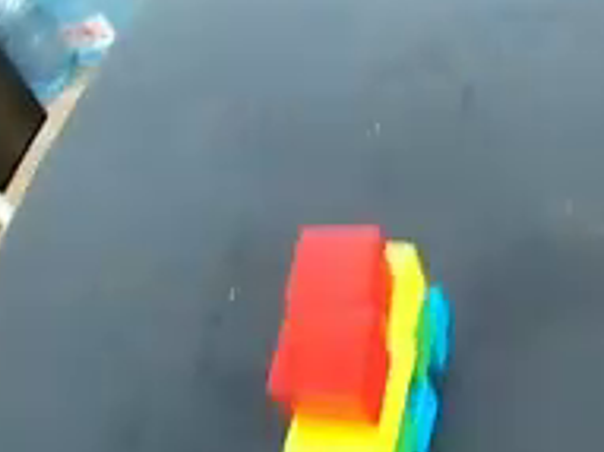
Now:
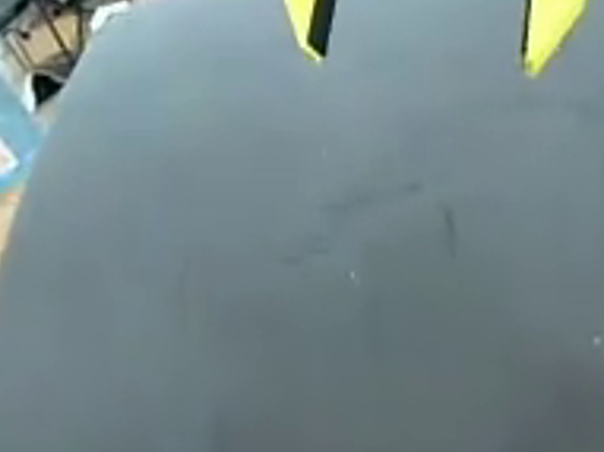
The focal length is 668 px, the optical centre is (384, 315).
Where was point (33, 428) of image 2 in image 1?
[83, 219]
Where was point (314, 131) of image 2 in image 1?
[374, 14]
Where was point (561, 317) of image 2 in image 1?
[543, 184]
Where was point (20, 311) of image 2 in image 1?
[93, 129]
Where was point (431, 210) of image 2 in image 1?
[455, 86]
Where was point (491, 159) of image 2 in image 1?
[517, 55]
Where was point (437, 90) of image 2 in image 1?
out of view
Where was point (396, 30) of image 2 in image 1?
out of view
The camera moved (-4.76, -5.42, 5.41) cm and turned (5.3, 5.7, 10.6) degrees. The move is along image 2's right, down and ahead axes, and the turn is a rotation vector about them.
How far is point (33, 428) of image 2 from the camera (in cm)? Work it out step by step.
In image 1: (83, 219)
Lens distortion: too large to triangulate
Depth by eye ≈ 36.5 cm
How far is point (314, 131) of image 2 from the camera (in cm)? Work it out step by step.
In image 1: (374, 14)
Lens distortion: too large to triangulate
Depth by eye ≈ 44.5 cm
